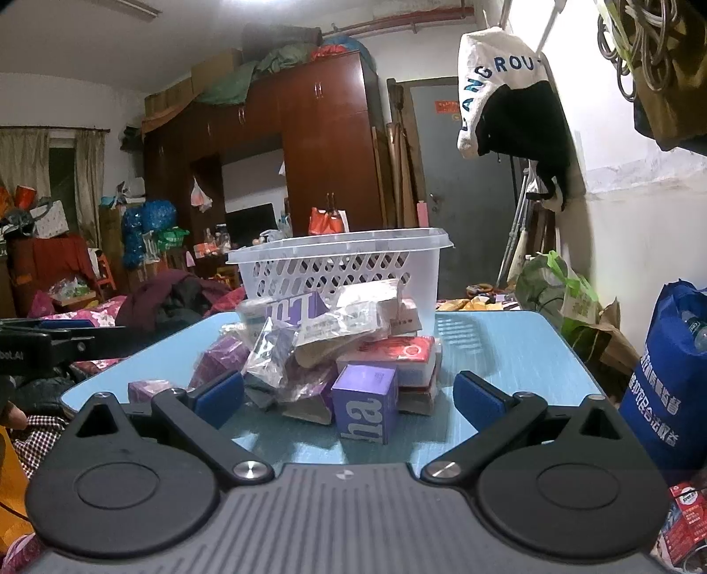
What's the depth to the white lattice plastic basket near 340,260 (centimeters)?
37.5 centimeters.
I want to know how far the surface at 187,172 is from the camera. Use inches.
114.6 inches.
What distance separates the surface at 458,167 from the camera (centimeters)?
246.7 centimeters.
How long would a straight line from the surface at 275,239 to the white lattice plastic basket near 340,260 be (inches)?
101.2 inches.
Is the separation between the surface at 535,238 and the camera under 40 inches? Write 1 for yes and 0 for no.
0
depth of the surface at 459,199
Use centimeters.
253.7 centimeters.
